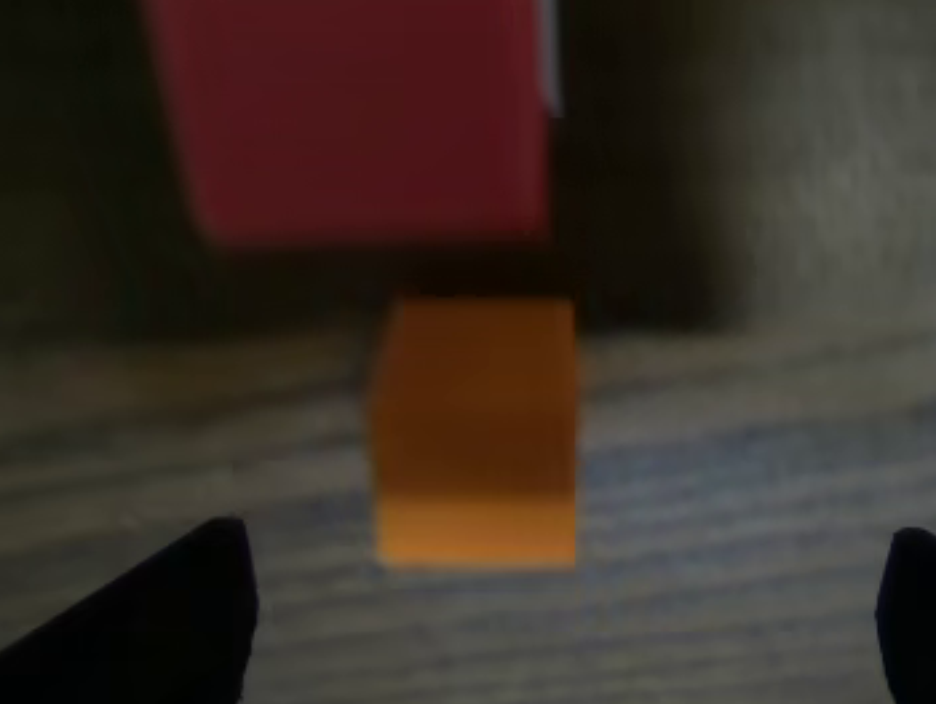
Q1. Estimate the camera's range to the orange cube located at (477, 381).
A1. 4.3 inches

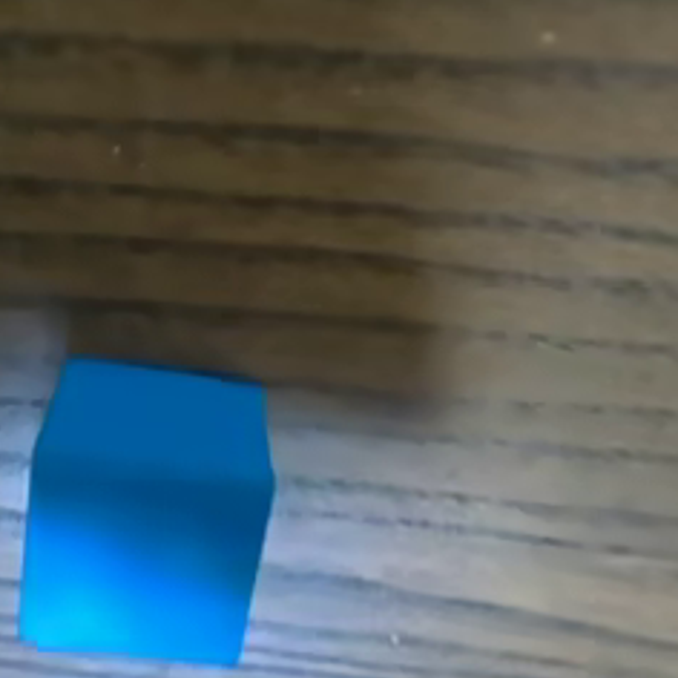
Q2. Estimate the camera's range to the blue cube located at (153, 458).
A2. 4.0 inches

